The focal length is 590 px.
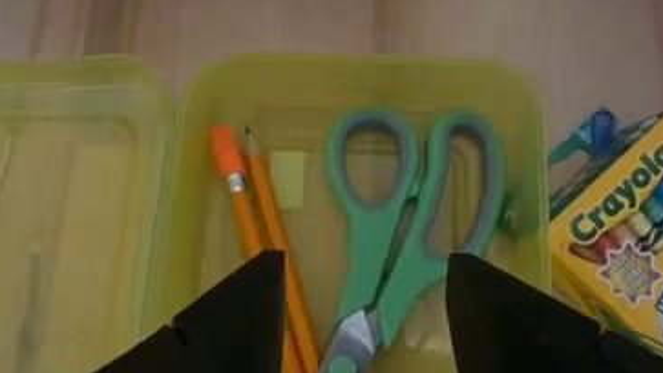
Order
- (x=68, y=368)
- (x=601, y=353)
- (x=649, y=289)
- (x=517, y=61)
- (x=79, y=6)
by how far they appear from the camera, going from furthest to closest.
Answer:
(x=79, y=6) → (x=517, y=61) → (x=68, y=368) → (x=649, y=289) → (x=601, y=353)

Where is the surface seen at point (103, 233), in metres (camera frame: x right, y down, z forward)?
(-0.098, 0.020, 0.250)

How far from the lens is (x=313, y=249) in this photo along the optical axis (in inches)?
9.53

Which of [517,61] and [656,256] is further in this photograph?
[517,61]

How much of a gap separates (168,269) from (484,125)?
0.14 m

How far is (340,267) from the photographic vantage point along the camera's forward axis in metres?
0.24

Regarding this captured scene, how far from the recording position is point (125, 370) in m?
0.06

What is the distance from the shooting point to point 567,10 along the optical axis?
0.887 feet

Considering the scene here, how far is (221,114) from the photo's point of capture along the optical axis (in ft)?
0.84

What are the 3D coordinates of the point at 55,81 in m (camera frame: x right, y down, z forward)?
(-0.129, -0.049, 0.274)

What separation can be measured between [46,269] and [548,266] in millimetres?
200

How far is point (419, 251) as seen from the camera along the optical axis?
23.1cm

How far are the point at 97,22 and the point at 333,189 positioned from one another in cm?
14.4

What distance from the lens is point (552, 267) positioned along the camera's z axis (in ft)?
0.73

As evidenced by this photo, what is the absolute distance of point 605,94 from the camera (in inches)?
10.16

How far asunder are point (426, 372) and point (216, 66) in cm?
15.6

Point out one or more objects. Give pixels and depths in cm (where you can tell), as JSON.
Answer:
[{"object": "open yellow case", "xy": [353, 99], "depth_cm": 26.0}, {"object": "green-handled scissors", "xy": [400, 222], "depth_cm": 24.0}, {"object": "orange pencil", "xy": [254, 244]}]

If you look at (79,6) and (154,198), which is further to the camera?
(79,6)
